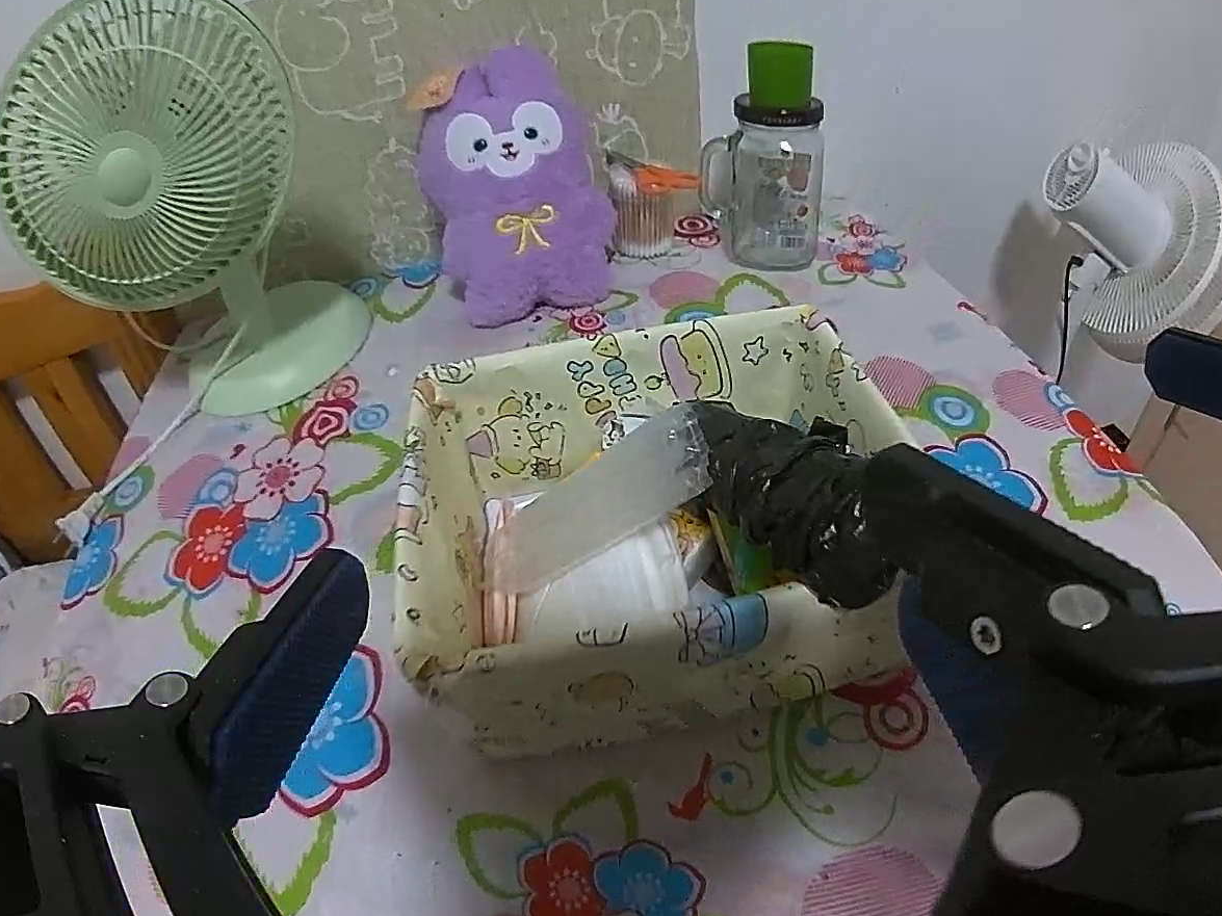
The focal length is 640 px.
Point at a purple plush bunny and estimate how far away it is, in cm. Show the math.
Location: (503, 150)
Edges: (435, 206), (589, 164)
Span in pixels = √((589 − 435)² + (206 − 164)²) = 160 px
Physical span ≈ 12.5 cm
Distance from the camera = focal length × physical span ÷ span in pixels = 640 × 12.5 ÷ 160 = 50.0 cm
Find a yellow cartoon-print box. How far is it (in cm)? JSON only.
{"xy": [515, 422], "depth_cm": 30.5}
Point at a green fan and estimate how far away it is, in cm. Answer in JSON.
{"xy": [139, 145], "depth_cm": 26.0}
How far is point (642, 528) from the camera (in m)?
0.23
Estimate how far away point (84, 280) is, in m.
0.29
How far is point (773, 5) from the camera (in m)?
0.52
